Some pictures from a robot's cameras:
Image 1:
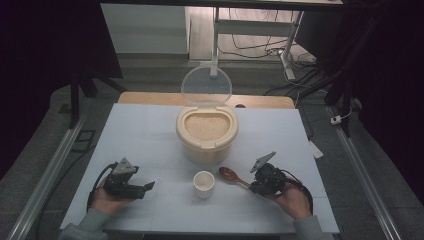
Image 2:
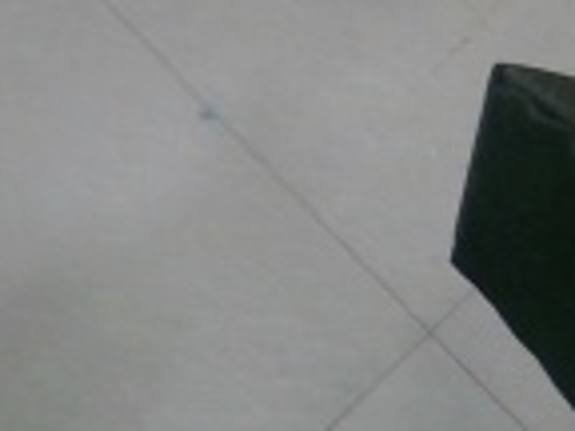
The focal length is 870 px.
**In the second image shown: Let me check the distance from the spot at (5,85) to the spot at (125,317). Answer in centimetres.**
4.5 cm or so.

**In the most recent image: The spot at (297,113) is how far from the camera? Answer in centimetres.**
The spot at (297,113) sits about 15.4 cm away.

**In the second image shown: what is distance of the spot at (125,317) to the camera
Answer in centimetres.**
Estimated at 13.0 cm.

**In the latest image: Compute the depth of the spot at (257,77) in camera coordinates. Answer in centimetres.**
It's about 15.5 cm away.

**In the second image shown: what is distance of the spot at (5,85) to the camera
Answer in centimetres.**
The spot at (5,85) sits about 14.1 cm away.

